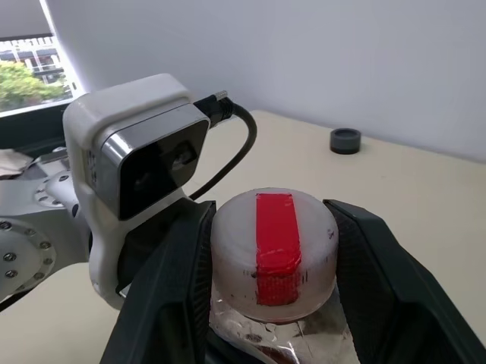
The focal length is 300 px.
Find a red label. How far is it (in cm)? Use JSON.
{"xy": [279, 257], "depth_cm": 7.5}
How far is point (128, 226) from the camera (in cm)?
14.8
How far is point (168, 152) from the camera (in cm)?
11.8
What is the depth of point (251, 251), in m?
0.077
